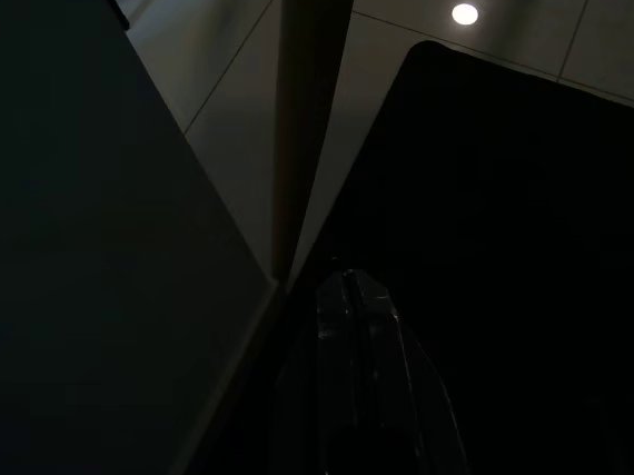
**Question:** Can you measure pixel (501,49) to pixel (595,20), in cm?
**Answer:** 20.4 cm

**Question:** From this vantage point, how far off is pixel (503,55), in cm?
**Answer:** 84.3 cm

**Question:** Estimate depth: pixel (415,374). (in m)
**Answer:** 0.077 m

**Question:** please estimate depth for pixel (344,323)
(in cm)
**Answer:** 8.3 cm

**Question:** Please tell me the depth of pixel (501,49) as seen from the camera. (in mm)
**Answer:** 848 mm

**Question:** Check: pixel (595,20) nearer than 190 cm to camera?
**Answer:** yes

